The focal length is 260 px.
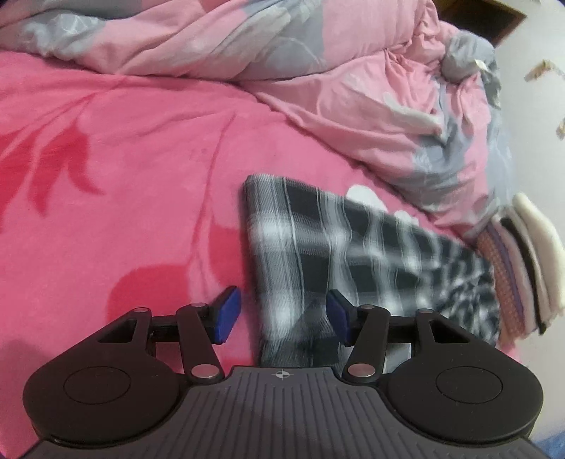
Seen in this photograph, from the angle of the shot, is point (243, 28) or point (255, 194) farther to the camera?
point (243, 28)

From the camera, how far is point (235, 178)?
194 millimetres

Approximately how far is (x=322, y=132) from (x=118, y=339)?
0.312m

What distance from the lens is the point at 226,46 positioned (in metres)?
0.213

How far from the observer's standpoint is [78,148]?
12.4 cm

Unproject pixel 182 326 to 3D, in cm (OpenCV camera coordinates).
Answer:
(-3.4, 3.2, 8.2)

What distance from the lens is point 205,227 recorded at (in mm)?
153

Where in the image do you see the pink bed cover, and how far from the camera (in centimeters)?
(124, 184), 13.4 centimeters

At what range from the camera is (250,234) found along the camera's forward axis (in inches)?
6.38

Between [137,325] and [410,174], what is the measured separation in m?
0.398

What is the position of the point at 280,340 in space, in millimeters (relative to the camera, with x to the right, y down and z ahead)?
(-1, 54, 124)

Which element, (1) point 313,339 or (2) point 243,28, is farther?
(2) point 243,28

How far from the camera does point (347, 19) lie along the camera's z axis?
251 mm

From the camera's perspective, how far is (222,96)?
243 millimetres

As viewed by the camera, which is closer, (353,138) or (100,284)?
(100,284)

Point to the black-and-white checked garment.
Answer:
[353, 254]

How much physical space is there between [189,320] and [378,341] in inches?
2.51

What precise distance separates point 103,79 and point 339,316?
248 millimetres

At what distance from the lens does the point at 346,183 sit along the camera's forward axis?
0.979 feet
